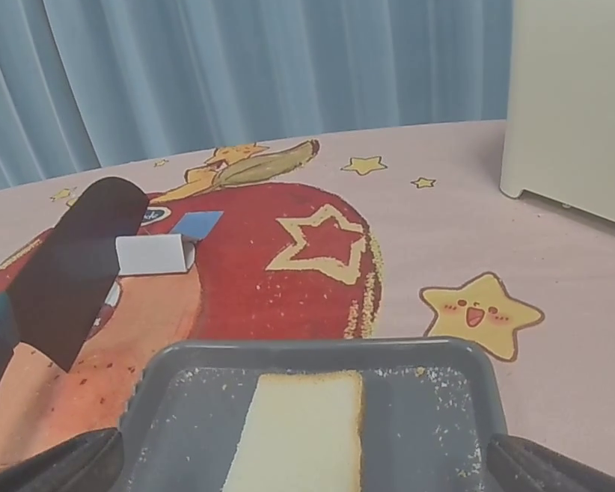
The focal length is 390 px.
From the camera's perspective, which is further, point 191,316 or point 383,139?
point 383,139

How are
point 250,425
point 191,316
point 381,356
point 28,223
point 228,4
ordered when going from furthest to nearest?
point 228,4 → point 28,223 → point 191,316 → point 381,356 → point 250,425

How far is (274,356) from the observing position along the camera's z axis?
17.5 cm

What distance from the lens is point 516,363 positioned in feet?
0.52

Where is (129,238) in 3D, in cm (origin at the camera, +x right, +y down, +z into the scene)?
(-12.6, -0.5, 26.0)

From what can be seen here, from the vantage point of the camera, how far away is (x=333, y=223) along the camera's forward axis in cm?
28.2

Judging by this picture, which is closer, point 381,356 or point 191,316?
point 381,356

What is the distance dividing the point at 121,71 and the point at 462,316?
1.06 m

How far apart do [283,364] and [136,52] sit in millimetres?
977

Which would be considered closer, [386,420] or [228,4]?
[386,420]

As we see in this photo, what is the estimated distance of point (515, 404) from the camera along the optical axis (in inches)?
5.66

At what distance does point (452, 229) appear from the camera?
0.826 feet

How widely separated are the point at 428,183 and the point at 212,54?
769 millimetres

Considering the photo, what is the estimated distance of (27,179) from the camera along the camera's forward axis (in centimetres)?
115.7

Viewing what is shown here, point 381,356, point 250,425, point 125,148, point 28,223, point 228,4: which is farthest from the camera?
point 125,148

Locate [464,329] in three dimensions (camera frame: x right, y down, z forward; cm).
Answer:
(7.8, 4.1, 18.2)

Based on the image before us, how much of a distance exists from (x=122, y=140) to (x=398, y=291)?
1038 millimetres

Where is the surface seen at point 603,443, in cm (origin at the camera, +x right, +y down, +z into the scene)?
(11.6, 7.7, 11.9)

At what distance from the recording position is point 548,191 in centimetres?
24.2

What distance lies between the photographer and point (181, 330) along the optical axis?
21.6 centimetres

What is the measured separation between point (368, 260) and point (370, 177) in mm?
119

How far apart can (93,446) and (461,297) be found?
0.594ft

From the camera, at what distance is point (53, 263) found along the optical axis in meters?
0.20
